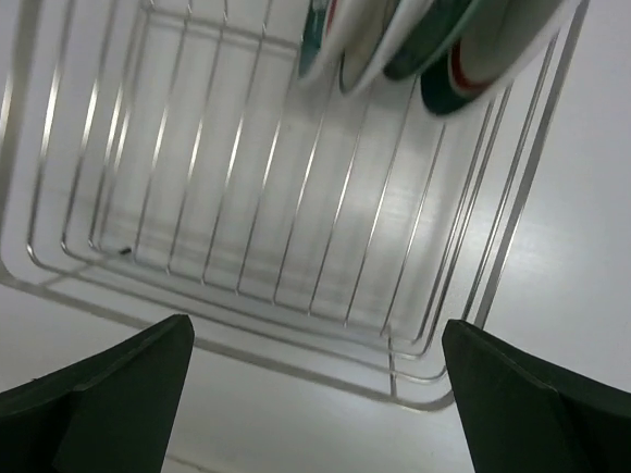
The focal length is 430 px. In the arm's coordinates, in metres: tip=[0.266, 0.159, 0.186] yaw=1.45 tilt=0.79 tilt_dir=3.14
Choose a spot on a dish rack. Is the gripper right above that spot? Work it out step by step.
Dish rack: at (320, 227)
Where the gripper would land: (347, 273)
Offset right in the image ≈ -0.023 m
Offset up in the image ≈ 0.039 m
Image right, in the arm's axes = (cos(yaw), sin(yaw)) = (cos(1.45), sin(1.45)) = (0.121, 0.993)
Image up, in the arm's axes = (-sin(yaw), cos(yaw)) = (-0.993, 0.121)
Move = offset right × image right + offset up × image up = -0.023 × (0.121, 0.993) + 0.039 × (-0.993, 0.121) = (-0.042, -0.018) m
Goal = tip + move = (0.266, 0.159) + (-0.042, -0.018) = (0.224, 0.141) m
Distance to move = √((-0.042)² + (-0.018)²) = 0.046 m
Lined up (within 0.02 m)? 0.046 ≥ 0.02, so no
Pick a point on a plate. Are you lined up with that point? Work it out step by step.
Plate: at (528, 32)
Where the gripper would land: (347, 273)
Offset right in the image ≈ 0.089 m
Offset up in the image ≈ 0.123 m
Image right, in the arm's axes = (cos(yaw), sin(yaw)) = (cos(1.45), sin(1.45)) = (0.121, 0.993)
Image up, in the arm's axes = (-sin(yaw), cos(yaw)) = (-0.993, 0.121)
Move = offset right × image right + offset up × image up = 0.089 × (0.121, 0.993) + 0.123 × (-0.993, 0.121) = (-0.111, 0.103) m
Goal = tip + move = (0.266, 0.159) + (-0.111, 0.103) = (0.155, 0.262) m
Distance to move = √((-0.111)² + 0.103²) = 0.151 m
Lined up (within 0.02 m)? 0.151 ≥ 0.02, so no
